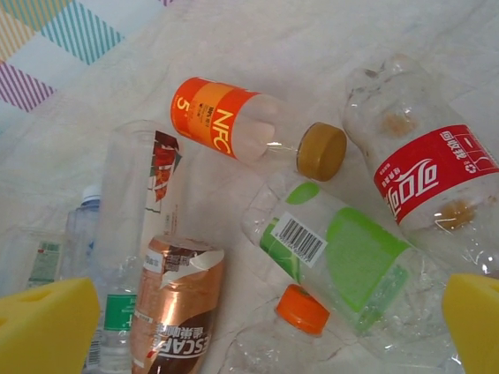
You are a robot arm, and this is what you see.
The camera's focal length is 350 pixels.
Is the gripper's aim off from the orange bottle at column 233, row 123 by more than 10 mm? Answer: Yes
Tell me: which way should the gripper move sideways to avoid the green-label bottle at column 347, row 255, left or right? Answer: Left
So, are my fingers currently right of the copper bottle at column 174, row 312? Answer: Yes
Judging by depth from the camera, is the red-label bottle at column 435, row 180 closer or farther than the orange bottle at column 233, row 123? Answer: Closer
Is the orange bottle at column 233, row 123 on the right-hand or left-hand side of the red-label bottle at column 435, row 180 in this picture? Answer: Left
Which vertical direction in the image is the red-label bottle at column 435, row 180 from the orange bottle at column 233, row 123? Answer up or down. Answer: Down
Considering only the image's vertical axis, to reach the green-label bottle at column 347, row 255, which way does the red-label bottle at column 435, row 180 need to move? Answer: Down
